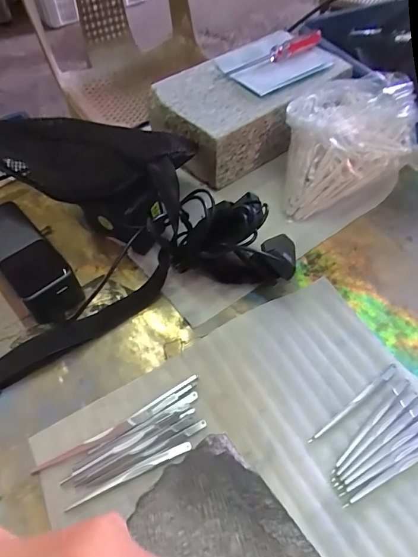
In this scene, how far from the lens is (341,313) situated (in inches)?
15.07

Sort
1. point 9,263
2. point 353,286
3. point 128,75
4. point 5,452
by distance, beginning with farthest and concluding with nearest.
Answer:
point 128,75
point 353,286
point 9,263
point 5,452

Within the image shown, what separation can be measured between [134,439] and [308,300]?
0.209m

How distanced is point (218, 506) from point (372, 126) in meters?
0.387

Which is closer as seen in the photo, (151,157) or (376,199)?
(151,157)

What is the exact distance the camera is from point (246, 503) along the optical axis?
24.2 centimetres

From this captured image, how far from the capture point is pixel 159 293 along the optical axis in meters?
0.394

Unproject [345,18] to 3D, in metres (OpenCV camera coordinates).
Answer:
(0.211, -0.402, 0.588)

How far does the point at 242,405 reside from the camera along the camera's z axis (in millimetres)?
325

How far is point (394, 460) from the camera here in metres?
0.302

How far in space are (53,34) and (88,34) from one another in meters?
1.391

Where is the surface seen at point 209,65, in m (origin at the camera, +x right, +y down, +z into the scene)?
(0.001, -0.279, 0.500)

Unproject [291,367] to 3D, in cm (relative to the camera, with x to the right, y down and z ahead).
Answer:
(7.5, 8.1, 34.7)

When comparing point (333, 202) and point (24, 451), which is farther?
point (333, 202)

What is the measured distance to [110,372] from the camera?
1.154 feet

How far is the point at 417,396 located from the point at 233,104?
369mm

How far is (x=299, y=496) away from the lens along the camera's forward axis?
0.292m

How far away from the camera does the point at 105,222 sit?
0.405 metres

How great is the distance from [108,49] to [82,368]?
35.86 inches

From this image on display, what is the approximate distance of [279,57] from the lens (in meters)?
0.513

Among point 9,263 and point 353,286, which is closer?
point 9,263

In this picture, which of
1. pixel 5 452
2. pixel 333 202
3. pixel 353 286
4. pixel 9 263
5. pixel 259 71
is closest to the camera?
pixel 5 452

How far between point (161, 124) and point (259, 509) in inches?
16.66
